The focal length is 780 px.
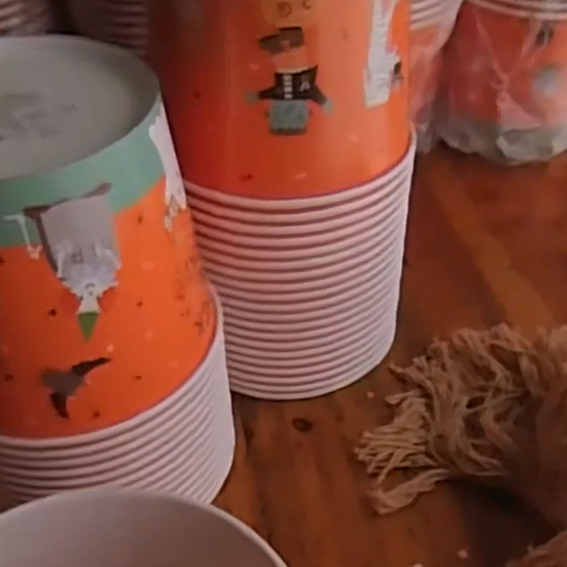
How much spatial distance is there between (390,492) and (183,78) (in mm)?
262

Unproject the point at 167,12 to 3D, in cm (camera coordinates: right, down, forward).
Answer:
(-5.8, -13.4, 41.1)

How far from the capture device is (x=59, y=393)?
0.358 m

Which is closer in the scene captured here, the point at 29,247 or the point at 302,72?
the point at 29,247

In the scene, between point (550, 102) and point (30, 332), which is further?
point (550, 102)

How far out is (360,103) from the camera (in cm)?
42.2

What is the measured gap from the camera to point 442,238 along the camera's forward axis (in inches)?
25.75

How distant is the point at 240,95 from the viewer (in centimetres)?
40.6

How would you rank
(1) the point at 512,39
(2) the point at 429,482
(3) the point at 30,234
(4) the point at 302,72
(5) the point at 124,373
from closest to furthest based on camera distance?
(3) the point at 30,234 → (5) the point at 124,373 → (4) the point at 302,72 → (2) the point at 429,482 → (1) the point at 512,39

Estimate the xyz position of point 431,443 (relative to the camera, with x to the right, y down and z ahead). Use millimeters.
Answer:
(94, 102, 487)

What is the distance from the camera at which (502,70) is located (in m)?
0.713

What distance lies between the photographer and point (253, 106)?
0.408 m

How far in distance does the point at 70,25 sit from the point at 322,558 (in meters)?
0.464

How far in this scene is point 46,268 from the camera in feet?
1.062

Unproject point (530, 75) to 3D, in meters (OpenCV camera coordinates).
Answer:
(0.224, -0.186, 0.736)

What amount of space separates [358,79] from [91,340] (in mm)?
190

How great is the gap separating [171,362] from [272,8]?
17.3 centimetres

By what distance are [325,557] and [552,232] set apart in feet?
1.249

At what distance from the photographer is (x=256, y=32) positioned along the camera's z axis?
390mm

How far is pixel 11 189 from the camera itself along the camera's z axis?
306 mm

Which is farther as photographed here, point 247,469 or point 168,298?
point 247,469

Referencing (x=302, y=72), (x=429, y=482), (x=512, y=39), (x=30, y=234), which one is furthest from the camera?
(x=512, y=39)

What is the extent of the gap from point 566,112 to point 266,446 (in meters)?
0.431
